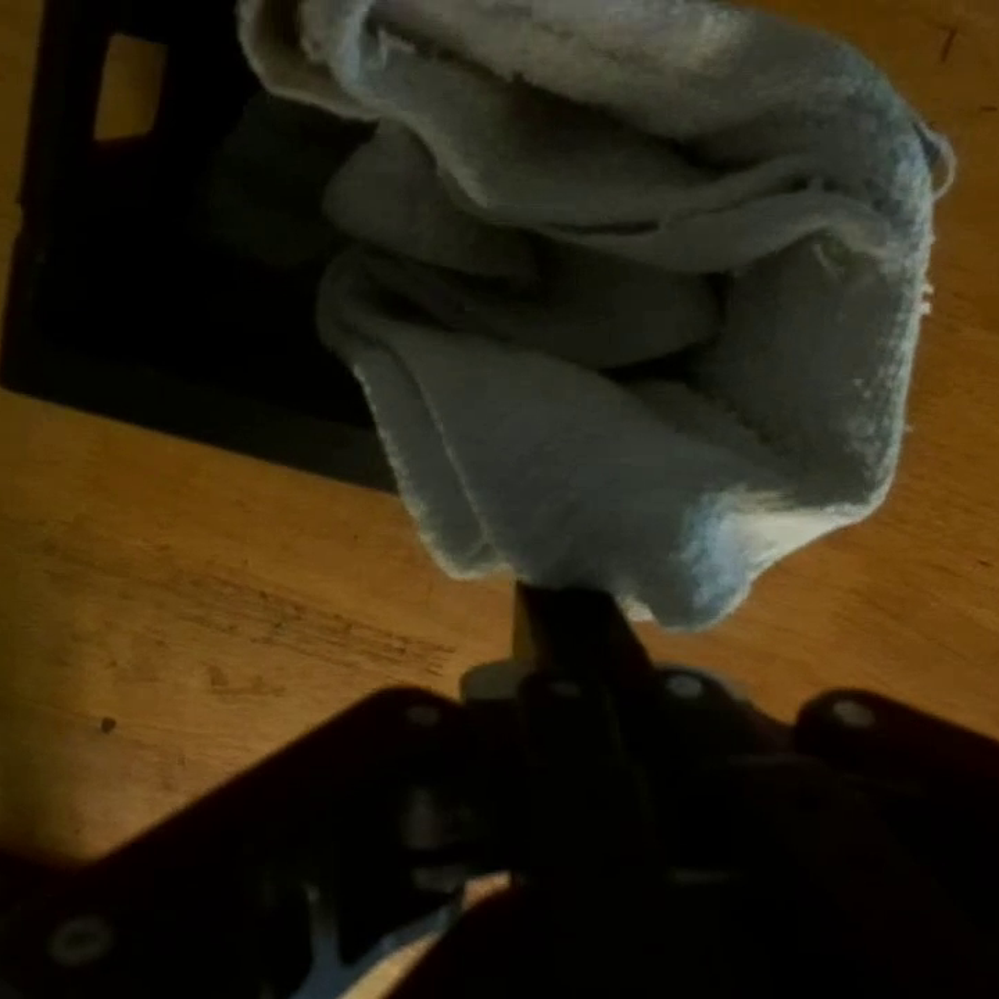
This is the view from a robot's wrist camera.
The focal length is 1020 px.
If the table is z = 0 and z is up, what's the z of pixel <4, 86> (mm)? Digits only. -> 0
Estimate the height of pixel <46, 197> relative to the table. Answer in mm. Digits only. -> 127
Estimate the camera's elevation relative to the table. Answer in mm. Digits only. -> 296
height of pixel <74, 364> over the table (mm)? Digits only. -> 137
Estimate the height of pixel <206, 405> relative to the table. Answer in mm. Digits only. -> 137
